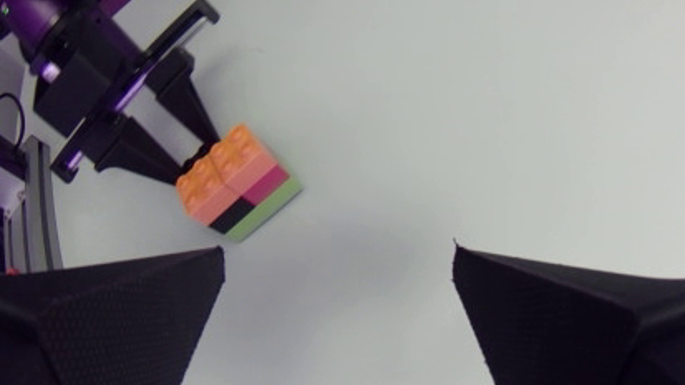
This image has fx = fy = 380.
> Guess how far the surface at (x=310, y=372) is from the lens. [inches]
around 8.7 in
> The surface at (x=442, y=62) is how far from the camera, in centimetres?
around 28.3 cm
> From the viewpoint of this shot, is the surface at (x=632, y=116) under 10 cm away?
no
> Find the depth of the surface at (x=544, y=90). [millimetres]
around 246 mm
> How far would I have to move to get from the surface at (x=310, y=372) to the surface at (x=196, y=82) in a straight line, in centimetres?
around 30.1 cm
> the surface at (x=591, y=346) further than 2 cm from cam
yes
